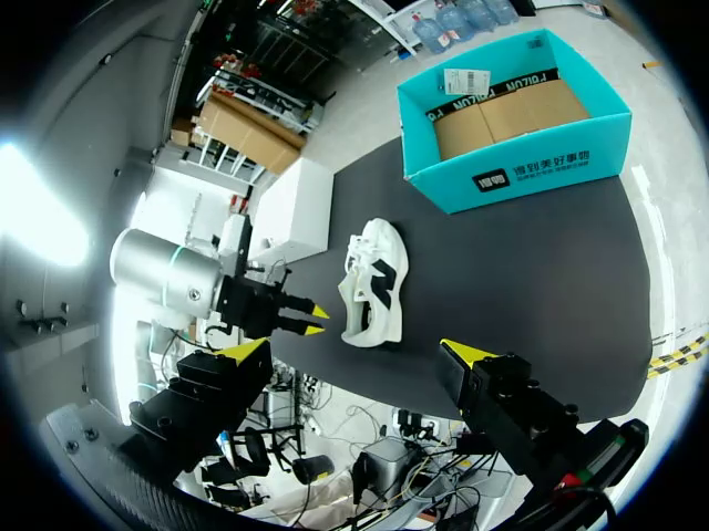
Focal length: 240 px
Edge to edge, the shoe at (378, 260) spans 123 millimeters.
